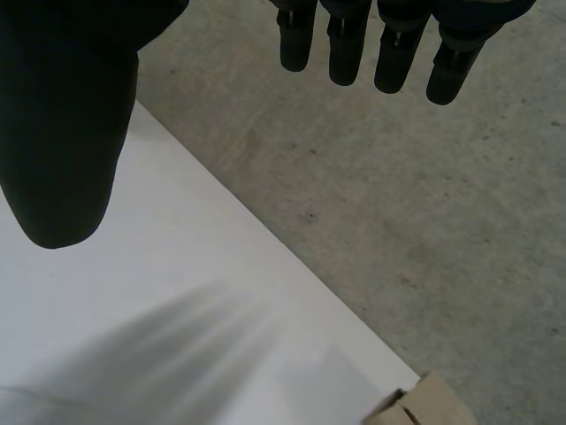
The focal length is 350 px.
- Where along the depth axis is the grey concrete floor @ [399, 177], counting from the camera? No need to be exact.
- 61 centimetres.
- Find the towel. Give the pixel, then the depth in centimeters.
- Not visible.
